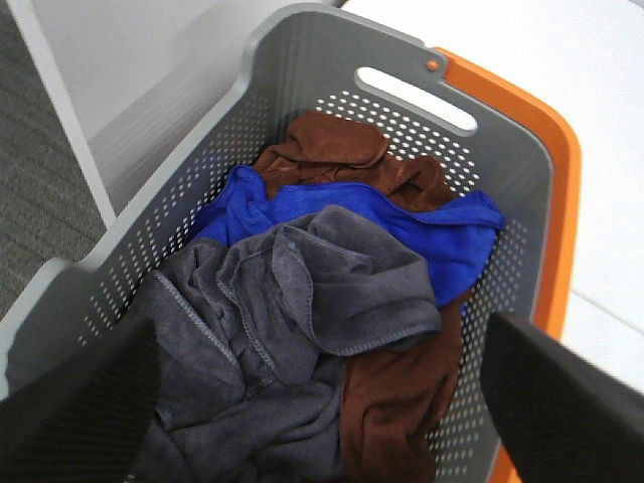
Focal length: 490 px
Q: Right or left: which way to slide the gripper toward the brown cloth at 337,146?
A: Right, that's it.
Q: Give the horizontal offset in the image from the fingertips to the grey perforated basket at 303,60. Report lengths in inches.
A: Something like 0.4 inches to the left.
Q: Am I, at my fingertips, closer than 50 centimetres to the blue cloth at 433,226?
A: Yes.
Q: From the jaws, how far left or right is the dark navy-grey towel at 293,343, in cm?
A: Roughly 1.7 centimetres to the left for the dark navy-grey towel at 293,343.
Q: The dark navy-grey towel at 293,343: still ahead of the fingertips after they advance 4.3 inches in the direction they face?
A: Yes.
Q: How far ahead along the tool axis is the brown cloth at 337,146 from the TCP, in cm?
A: Estimated 36.8 centimetres.
